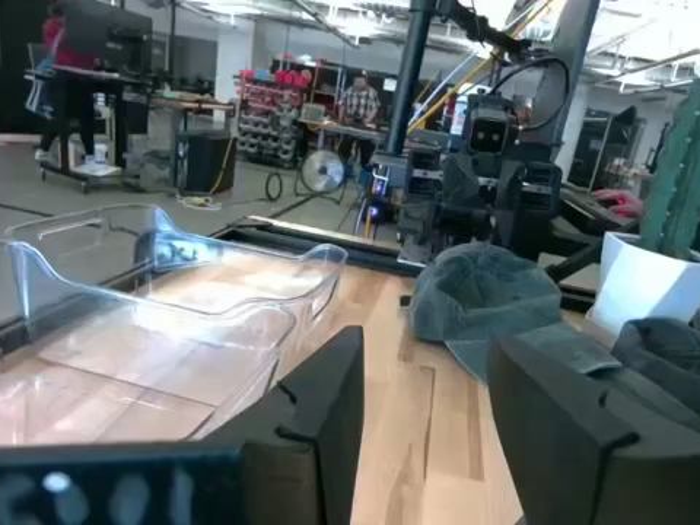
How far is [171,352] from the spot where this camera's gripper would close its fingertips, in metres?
0.356

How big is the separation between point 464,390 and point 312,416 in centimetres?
36.1

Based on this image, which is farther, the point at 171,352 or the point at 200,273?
the point at 200,273

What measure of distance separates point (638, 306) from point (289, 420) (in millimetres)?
614

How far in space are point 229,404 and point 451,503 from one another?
173mm

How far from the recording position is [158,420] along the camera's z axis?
1.106 feet

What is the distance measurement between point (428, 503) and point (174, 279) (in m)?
0.387

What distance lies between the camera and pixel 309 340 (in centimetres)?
45.7

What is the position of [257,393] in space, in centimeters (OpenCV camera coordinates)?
(-7.1, 10.2, 37.4)

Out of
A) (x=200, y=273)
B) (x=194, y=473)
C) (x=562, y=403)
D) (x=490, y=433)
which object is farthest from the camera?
(x=200, y=273)

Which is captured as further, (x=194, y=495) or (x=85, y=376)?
(x=85, y=376)

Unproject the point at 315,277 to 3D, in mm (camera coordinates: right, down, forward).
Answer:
(-42, 19, 595)

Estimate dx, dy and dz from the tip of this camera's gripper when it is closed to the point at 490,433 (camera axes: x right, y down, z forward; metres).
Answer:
(0.088, 0.110, 0.241)

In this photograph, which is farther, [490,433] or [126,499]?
[490,433]

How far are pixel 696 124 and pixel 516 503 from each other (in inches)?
18.70

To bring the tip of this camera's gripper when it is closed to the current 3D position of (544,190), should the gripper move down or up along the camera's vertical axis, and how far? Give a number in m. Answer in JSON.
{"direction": "up", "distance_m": 0.112}

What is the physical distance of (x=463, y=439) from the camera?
0.342 metres

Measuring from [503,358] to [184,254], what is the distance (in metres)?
0.583

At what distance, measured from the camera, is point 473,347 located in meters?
0.466

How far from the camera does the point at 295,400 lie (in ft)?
0.231

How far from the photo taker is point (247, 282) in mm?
562

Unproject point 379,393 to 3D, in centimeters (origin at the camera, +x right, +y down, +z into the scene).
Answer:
(2.5, 10.8, 38.8)

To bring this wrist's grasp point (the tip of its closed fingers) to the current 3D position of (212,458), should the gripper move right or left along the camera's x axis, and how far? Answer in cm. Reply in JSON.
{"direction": "left", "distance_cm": 2.9}

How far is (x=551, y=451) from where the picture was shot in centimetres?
7.2

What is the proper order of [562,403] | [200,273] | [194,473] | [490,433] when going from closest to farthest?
1. [194,473]
2. [562,403]
3. [490,433]
4. [200,273]

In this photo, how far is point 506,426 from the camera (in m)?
0.090

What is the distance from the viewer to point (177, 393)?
36.6 centimetres
